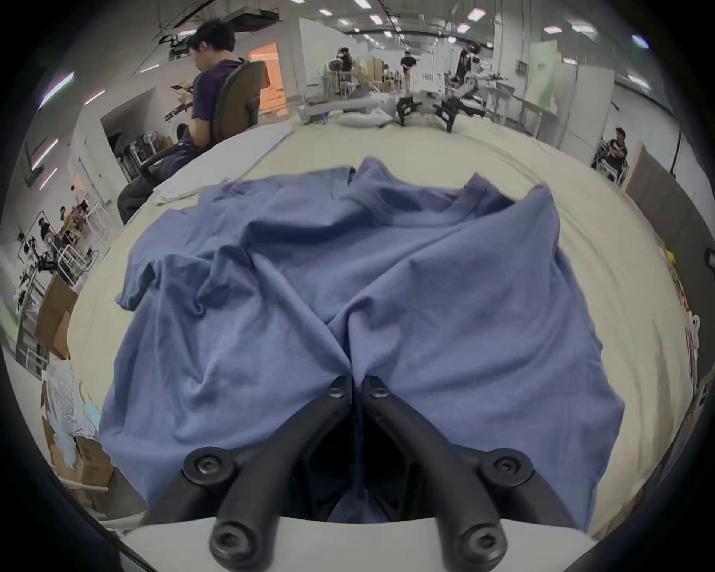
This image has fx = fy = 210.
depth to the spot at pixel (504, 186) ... 29 centimetres
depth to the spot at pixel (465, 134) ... 47 centimetres
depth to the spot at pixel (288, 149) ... 37 centimetres
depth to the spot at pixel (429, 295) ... 15 centimetres
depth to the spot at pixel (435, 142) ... 39 centimetres
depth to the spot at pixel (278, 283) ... 15 centimetres
